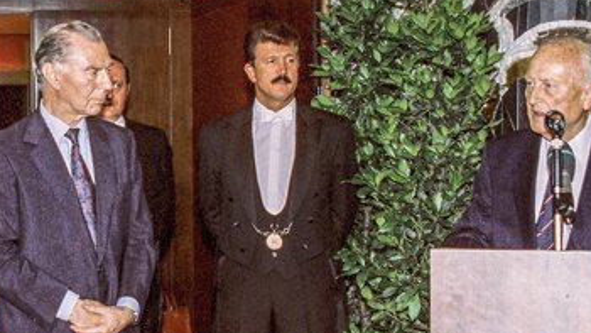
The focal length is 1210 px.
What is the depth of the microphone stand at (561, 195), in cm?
278.9
